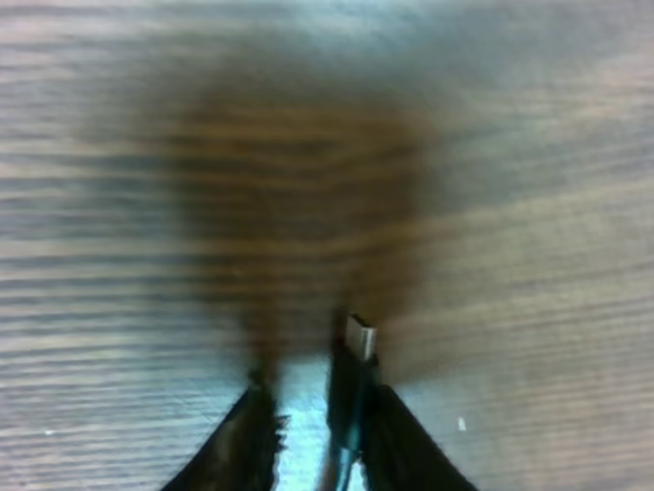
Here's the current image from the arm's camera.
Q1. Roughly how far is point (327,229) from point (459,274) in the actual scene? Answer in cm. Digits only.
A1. 3

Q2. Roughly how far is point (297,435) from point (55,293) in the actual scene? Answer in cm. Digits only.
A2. 6

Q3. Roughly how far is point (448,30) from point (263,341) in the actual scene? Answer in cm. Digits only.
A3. 7

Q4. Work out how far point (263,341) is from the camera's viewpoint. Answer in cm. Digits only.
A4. 10

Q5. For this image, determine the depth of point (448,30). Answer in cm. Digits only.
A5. 8

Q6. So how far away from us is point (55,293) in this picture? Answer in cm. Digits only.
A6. 9

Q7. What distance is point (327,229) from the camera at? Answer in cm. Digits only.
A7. 9

